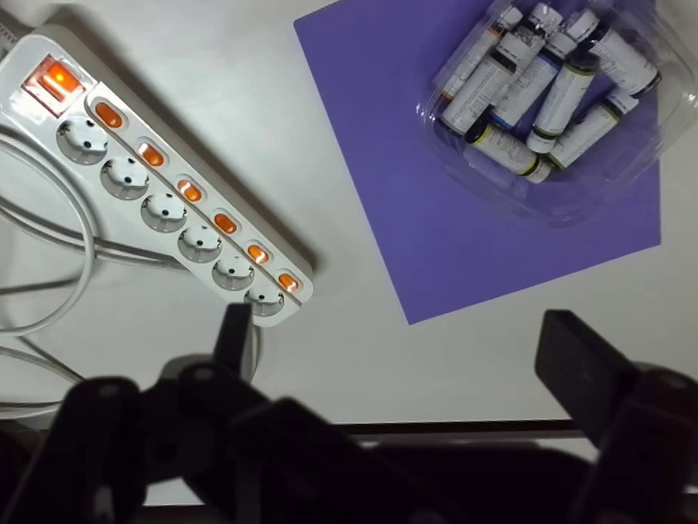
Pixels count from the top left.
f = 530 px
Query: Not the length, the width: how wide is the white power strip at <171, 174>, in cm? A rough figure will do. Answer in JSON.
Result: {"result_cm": 8}
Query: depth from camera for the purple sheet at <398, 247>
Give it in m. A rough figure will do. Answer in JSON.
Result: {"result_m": 0.53}
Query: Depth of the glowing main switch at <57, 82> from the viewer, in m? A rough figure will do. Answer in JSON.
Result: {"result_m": 0.40}
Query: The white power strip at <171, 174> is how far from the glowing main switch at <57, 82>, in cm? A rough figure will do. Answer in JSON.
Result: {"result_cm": 11}
